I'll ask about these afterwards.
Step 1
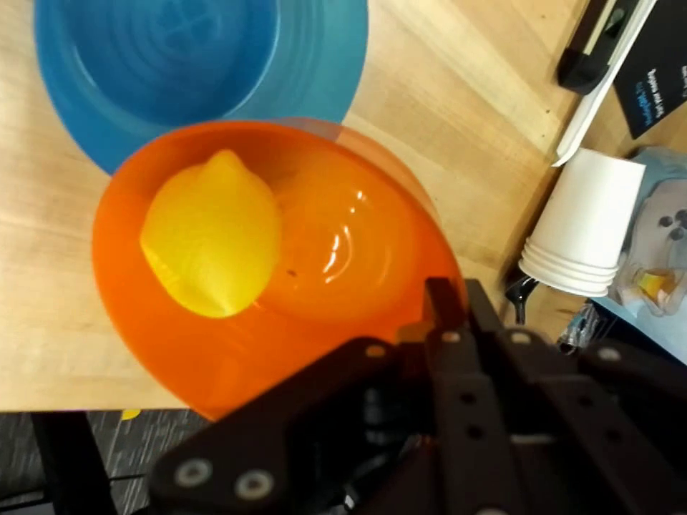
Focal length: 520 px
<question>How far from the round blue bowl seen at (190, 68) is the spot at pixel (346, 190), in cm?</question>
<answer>That's roughly 9.6cm.</answer>
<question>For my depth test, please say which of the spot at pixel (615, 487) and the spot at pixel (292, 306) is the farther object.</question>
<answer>Looks like the spot at pixel (292, 306).</answer>
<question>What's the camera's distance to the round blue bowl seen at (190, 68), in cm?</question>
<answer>Maybe 22.0cm.</answer>
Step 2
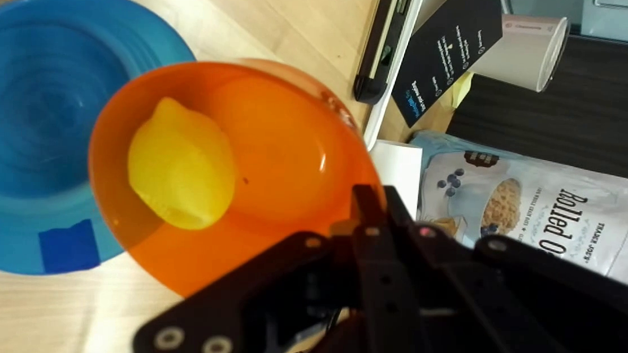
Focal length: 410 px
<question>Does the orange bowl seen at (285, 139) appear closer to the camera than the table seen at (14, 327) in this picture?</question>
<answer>yes</answer>
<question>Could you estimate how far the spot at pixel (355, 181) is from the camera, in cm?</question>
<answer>I'd estimate 18.6cm.</answer>
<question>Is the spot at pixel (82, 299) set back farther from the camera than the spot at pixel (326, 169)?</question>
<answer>yes</answer>
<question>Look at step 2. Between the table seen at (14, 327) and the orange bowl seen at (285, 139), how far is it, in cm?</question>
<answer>~18.0cm</answer>
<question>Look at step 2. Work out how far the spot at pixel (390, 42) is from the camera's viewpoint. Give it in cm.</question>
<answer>41.9cm from the camera.</answer>
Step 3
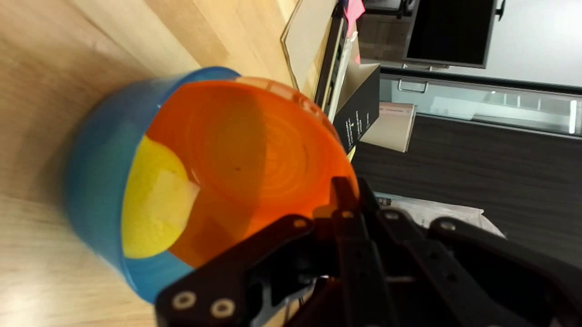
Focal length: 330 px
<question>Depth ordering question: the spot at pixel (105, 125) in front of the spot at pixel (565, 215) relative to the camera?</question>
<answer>yes</answer>
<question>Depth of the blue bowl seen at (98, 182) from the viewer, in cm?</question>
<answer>The camera is 13.0cm from the blue bowl seen at (98, 182).</answer>
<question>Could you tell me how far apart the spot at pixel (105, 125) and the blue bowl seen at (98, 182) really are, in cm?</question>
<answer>About 2.6cm apart.</answer>
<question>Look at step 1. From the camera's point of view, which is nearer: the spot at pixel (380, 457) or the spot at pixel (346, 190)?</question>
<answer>That would be the spot at pixel (380, 457).</answer>
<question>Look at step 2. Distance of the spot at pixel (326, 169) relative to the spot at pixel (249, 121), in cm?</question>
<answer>Around 4.1cm, point to point.</answer>
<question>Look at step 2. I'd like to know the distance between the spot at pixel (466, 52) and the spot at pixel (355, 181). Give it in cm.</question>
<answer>My estimate is 43.5cm.</answer>
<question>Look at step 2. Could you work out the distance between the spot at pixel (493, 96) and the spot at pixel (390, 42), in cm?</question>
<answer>52.6cm or so.</answer>
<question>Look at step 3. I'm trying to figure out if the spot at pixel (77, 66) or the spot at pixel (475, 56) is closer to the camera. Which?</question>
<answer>That would be the spot at pixel (77, 66).</answer>
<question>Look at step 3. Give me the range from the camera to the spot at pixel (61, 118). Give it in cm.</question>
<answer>Maybe 14.1cm.</answer>
